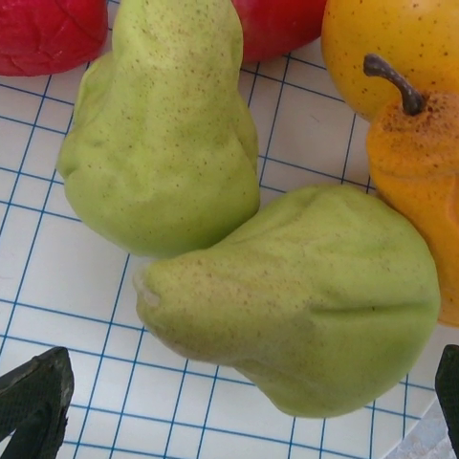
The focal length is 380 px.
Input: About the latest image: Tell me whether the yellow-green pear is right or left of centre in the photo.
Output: right
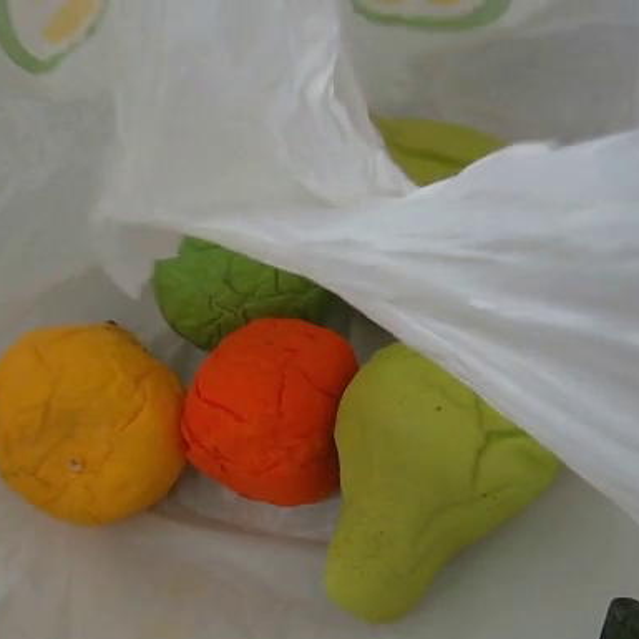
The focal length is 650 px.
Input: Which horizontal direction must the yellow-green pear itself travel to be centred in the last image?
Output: left
